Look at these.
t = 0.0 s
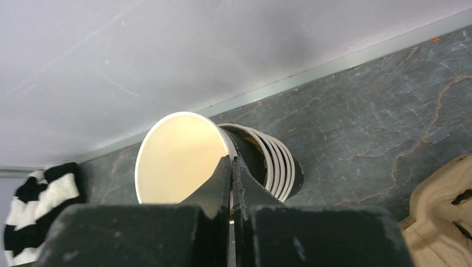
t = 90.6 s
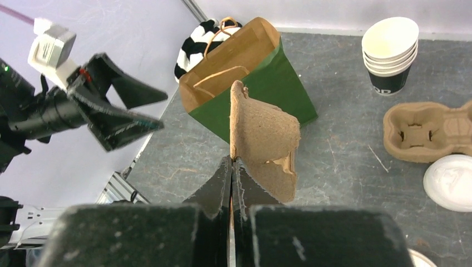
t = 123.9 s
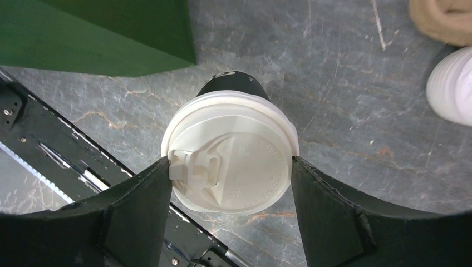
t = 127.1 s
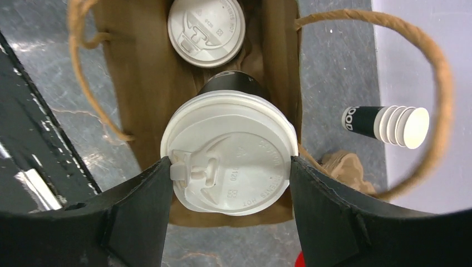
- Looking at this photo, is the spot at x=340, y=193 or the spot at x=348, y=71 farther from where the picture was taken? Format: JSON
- {"answer": "spot at x=348, y=71"}
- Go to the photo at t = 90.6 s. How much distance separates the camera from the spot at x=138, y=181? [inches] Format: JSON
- {"answer_in": 33.9}
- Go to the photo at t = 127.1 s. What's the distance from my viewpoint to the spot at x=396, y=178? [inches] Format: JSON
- {"answer_in": 30.4}
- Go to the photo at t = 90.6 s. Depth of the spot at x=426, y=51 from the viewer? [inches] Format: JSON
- {"answer_in": 21.6}
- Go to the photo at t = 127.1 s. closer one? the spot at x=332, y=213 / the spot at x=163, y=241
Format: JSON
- {"answer": "spot at x=332, y=213"}
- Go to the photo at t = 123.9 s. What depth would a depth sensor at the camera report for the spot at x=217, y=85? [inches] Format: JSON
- {"answer_in": 7.3}
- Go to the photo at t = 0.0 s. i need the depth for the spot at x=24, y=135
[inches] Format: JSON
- {"answer_in": 19.3}
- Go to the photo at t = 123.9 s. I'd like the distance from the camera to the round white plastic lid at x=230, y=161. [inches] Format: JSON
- {"answer_in": 5.5}
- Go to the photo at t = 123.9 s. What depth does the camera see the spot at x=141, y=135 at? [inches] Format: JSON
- {"answer_in": 15.5}
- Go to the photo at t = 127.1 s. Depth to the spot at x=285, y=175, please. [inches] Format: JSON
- {"answer_in": 5.6}
